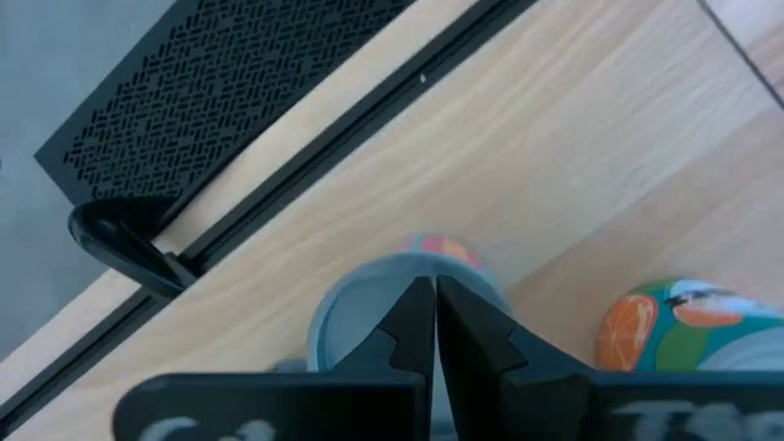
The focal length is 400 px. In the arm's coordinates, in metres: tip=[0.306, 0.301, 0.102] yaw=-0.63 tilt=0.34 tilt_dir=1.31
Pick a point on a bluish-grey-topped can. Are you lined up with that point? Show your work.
Bluish-grey-topped can: pixel (369, 311)
Where the gripper would land: (438, 264)
Error right in the image ≈ -0.021 m
Error up in the image ≈ -0.009 m
Image right, in the arm's axes = (cos(yaw), sin(yaw)) = (cos(-0.63), sin(-0.63)) = (0.808, -0.589)
Image up, in the arm's axes = (-sin(yaw), cos(yaw)) = (0.589, 0.808)
Move = error right · image right + error up · image up = -0.021 · (0.808, -0.589) + (-0.009) · (0.589, 0.808) = (-0.022, 0.005) m
New position = tip + move = (0.306, 0.301) + (-0.022, 0.005) = (0.284, 0.306) m
Distance to move = √((-0.022)² + 0.005²) = 0.023 m
Lined up (within 0.02 m)? 0.023 ≥ 0.02, so no
